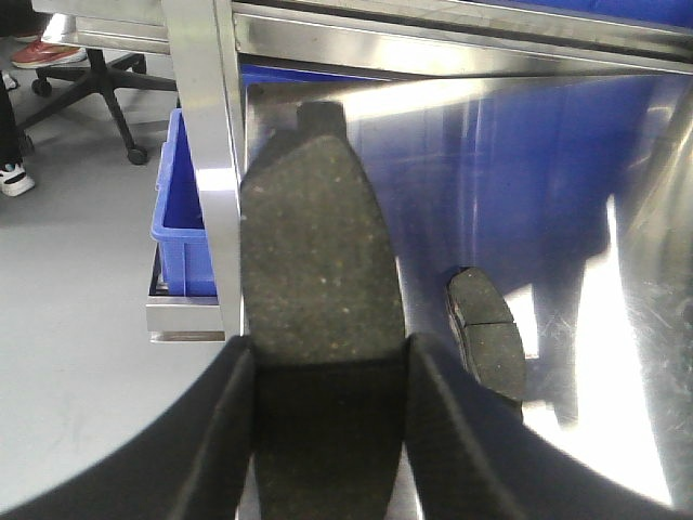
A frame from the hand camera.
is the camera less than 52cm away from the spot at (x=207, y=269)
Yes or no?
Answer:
No
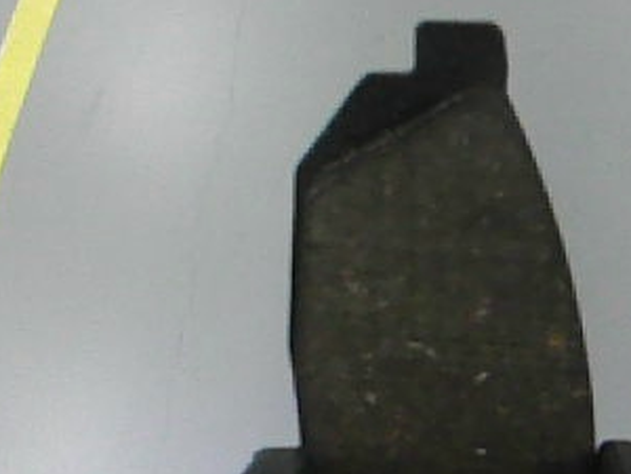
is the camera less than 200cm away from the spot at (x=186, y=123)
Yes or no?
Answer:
Yes
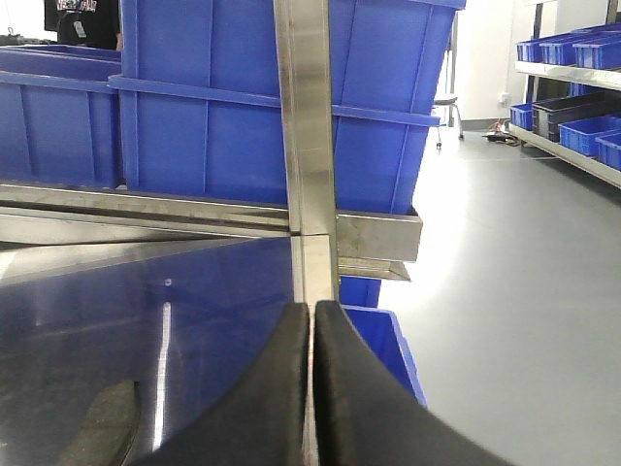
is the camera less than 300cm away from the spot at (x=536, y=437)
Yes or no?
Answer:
Yes
